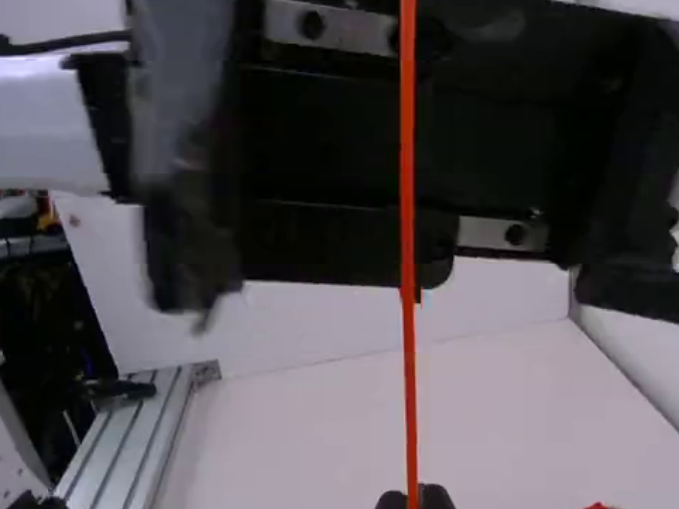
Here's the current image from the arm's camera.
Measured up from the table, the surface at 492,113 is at 18.6 inches.
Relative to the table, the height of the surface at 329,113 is 18.8 inches.
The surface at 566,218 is 17.4 inches above the table.
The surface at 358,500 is 0.0 inches above the table.
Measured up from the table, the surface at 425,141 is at 18.4 inches.
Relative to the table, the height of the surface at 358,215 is 17.9 inches.
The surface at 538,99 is 18.7 inches above the table.
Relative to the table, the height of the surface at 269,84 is 19.0 inches.
